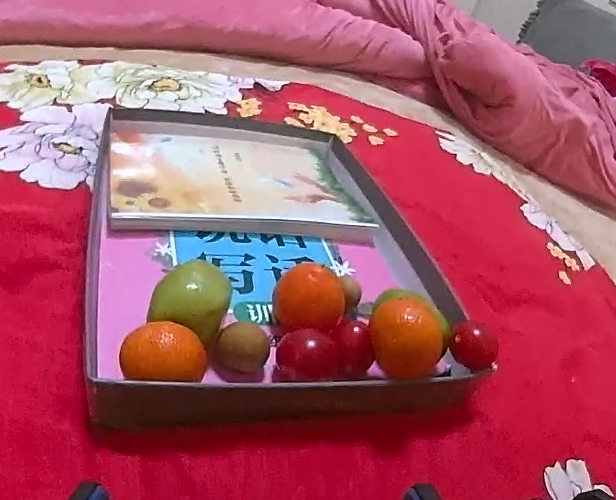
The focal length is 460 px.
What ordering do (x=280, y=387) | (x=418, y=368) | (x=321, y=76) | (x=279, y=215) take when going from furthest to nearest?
1. (x=321, y=76)
2. (x=279, y=215)
3. (x=418, y=368)
4. (x=280, y=387)

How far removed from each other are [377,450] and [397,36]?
83.9 centimetres

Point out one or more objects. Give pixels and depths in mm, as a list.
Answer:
- yellow sunflower cover (225, 176): 374 mm
- rumpled pink quilt (270, 14): 757 mm

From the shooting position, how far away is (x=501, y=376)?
0.971 feet

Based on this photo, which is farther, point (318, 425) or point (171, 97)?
point (171, 97)

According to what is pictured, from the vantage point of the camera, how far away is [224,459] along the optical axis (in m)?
0.193

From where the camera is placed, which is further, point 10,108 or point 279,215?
point 10,108

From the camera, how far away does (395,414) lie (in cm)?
24.6

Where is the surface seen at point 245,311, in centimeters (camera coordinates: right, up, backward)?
(-3.7, -3.6, -26.8)

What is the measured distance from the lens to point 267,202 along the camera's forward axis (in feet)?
1.163

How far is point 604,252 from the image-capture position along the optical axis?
598mm

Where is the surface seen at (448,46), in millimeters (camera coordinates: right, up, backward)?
(250, 374, -750)

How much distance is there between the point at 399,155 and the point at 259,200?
234mm

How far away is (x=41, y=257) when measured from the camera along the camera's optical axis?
253 millimetres

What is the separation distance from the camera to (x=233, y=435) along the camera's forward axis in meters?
0.204

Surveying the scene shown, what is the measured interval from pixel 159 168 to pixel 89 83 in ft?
0.693

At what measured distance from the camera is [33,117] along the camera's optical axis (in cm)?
37.7

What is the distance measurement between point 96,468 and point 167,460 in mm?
33
